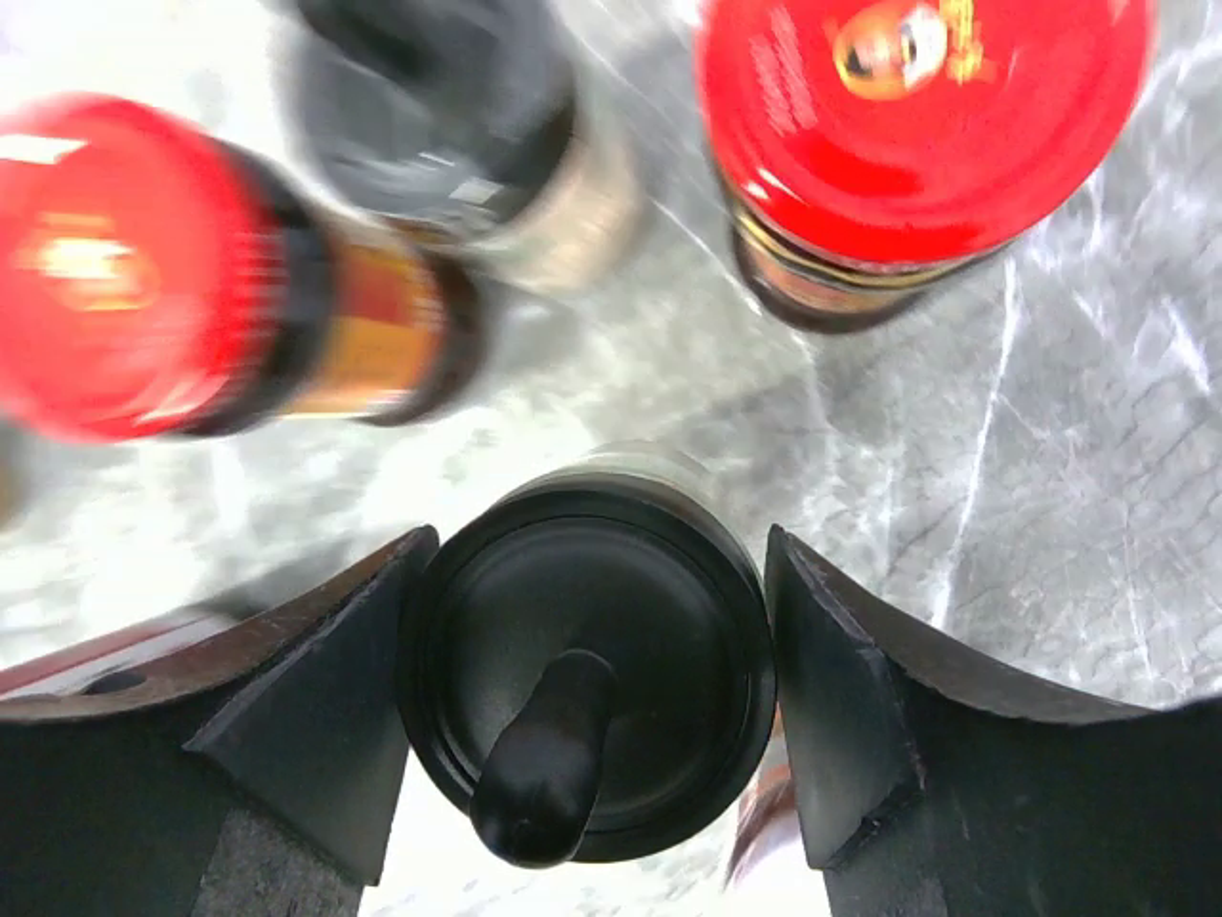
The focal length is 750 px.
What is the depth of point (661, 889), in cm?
27.0
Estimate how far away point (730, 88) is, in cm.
11.9
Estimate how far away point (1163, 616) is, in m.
0.23
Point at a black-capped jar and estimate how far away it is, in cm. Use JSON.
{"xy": [583, 669], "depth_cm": 11.1}
